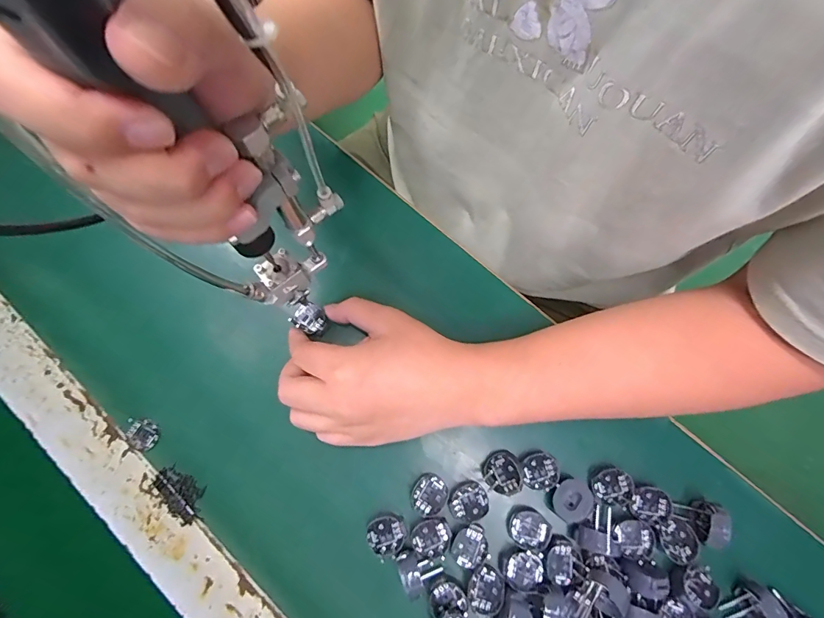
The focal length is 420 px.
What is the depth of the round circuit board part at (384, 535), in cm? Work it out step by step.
Opposite edges: (384, 512), (384, 558)
Physical span ≈ 3.3 cm
Span in the image = 558 − 512 = 46 px
Distance = focal length × physical span ÷ span in the image = 420 × 3.3 ÷ 46 = 30.1 cm
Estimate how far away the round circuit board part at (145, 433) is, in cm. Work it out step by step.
Opposite edges: (125, 435), (161, 435)
Physical span ≈ 2.8 cm
Span in the image = 161 − 125 = 36 px
Distance = focal length × physical span ÷ span in the image = 420 × 2.8 ÷ 36 = 32.7 cm
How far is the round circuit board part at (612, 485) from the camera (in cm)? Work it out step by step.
Opposite edges: (589, 485), (634, 485)
Physical span ≈ 3.3 cm
Span in the image = 634 − 589 = 45 px
Distance = focal length × physical span ÷ span in the image = 420 × 3.3 ÷ 45 = 30.8 cm
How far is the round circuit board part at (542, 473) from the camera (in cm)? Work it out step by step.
Opposite edges: (539, 449), (539, 490)
Physical span ≈ 3.1 cm
Span in the image = 490 − 449 = 41 px
Distance = focal length × physical span ÷ span in the image = 420 × 3.1 ÷ 41 = 31.8 cm
